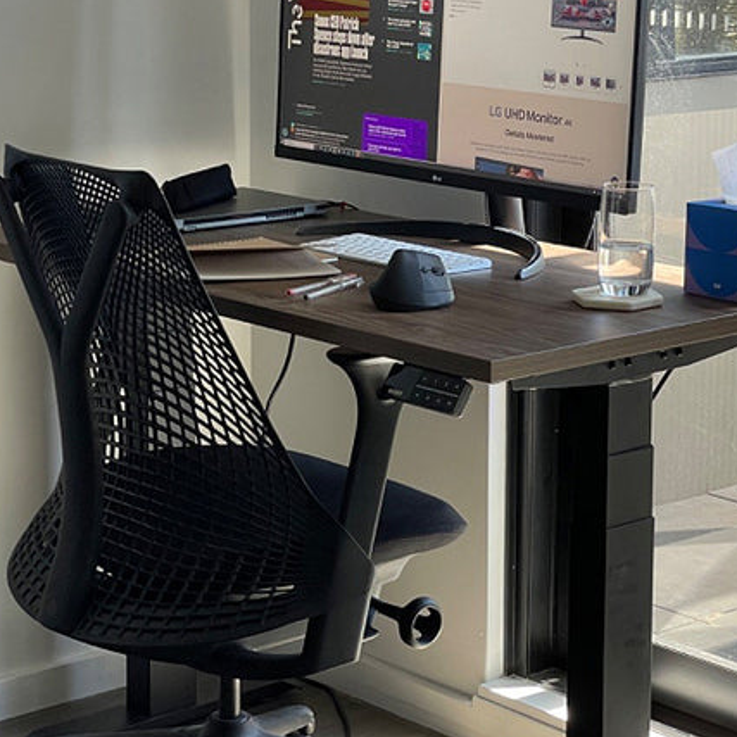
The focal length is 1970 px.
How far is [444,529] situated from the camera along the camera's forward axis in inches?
101

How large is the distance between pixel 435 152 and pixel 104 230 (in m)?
0.70

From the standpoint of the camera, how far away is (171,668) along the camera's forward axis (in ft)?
10.5

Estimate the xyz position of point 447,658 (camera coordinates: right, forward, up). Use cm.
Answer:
(13, 315, -46)

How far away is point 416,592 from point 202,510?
0.96m

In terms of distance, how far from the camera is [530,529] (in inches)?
121

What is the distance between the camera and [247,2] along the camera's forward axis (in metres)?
3.37

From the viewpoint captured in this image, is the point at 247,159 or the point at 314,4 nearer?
the point at 314,4

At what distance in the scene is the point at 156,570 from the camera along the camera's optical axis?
7.65 feet

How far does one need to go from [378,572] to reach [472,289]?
0.37 m

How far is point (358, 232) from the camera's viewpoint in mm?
2823

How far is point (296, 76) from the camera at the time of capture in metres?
2.93

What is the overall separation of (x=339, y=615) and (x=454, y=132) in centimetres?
71

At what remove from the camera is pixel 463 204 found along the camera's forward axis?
304cm

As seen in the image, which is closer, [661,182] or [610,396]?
[610,396]

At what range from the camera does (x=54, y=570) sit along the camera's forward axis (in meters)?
2.38

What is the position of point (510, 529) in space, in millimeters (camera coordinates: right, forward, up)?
(221, 3076, -251)

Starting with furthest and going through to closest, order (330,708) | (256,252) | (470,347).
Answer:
1. (330,708)
2. (256,252)
3. (470,347)

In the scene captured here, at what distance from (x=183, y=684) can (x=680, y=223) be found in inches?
43.4

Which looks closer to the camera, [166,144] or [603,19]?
[603,19]

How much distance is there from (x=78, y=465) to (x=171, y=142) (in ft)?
3.62

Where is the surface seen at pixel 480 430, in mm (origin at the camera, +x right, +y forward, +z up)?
(172, 3029, -95)

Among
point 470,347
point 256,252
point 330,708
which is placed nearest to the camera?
point 470,347
